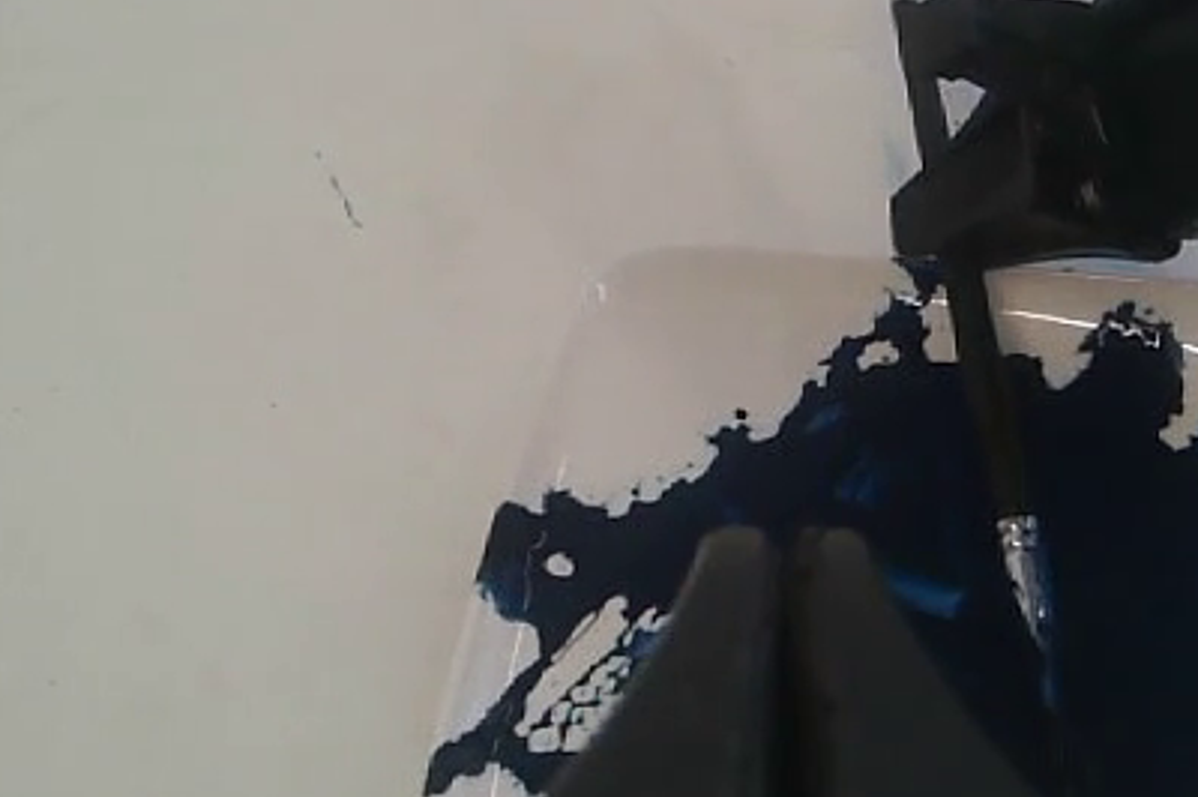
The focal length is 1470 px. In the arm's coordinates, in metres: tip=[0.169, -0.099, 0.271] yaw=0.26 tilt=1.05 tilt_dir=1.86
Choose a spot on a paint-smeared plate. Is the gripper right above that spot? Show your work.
Paint-smeared plate: at (780, 394)
Going straight down, the gripper lands: below the image
Error right in the image ≈ -0.013 m
Error up in the image ≈ 0.205 m
Image right, in the arm's axes = (cos(yaw), sin(yaw)) = (cos(0.26), sin(0.26)) = (0.966, 0.257)
Image up, in the arm's axes = (-sin(yaw), cos(yaw)) = (-0.257, 0.966)
Move = error right × image right + error up × image up = -0.013 × (0.966, 0.257) + 0.205 × (-0.257, 0.966) = (-0.065, 0.195) m
New position = tip + move = (0.169, -0.099) + (-0.065, 0.195) = (0.104, 0.096) m
Length of the move = √((-0.065)² + 0.195²) = 0.206 m
Lined up (within 0.02 m)? 0.206 ≥ 0.02, so no
